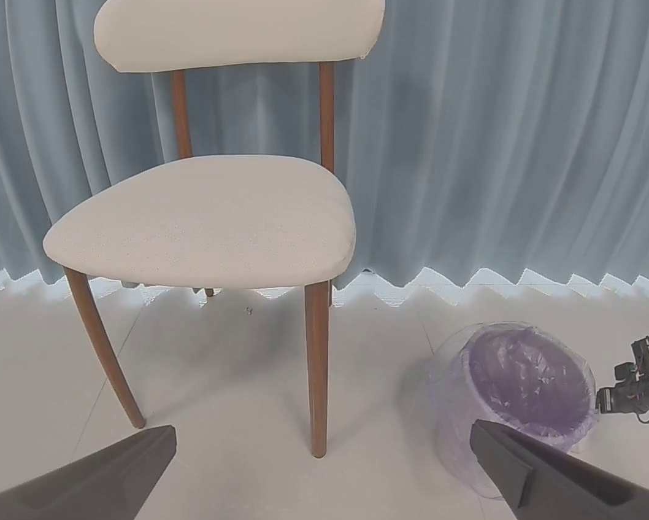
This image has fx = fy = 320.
The spot at 430,236 lies at roughly eighty-seven centimetres from the camera.
The camera depth at the spot at 84,27 is fifty-one centimetres.
Of the pair the spot at 57,420 and the spot at 144,226, the one farther out is the spot at 57,420.
The distance of the spot at 84,27 from the spot at 430,236 is about one hundred two centimetres.
Along the camera's viewing axis, the spot at 78,379 is seventy-one centimetres out.
